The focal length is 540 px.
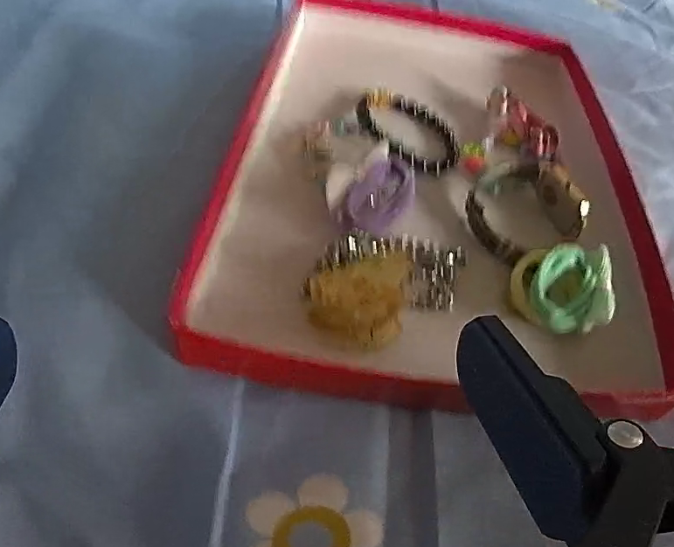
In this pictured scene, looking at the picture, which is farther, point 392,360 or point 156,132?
point 156,132

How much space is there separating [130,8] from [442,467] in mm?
406

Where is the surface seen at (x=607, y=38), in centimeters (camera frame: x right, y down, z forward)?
(23.2, -17.6, 37.3)

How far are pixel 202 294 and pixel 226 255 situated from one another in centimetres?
2.4

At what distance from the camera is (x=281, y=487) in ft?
0.585

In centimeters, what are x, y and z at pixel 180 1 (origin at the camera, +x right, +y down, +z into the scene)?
(-12.8, -22.8, 39.9)

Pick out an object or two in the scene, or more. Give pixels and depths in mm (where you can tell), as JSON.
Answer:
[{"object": "purple hair tie", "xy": [380, 196]}, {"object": "chain", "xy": [435, 274]}, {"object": "black bead bracelet", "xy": [408, 131]}, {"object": "watch", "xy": [524, 209], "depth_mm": 270}, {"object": "green hair tie", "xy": [564, 286]}]

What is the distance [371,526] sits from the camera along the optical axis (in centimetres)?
17.2

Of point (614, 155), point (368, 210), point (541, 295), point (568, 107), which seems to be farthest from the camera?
point (568, 107)

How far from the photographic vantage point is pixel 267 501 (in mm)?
175

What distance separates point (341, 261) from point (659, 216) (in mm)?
198

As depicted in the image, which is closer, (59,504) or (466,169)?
(59,504)

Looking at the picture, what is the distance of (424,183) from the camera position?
0.273m

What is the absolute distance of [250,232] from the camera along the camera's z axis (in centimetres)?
23.7

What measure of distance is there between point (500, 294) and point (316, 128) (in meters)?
0.131

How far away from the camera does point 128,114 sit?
0.296 m

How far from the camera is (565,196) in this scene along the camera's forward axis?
0.254 metres

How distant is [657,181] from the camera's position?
0.975 ft
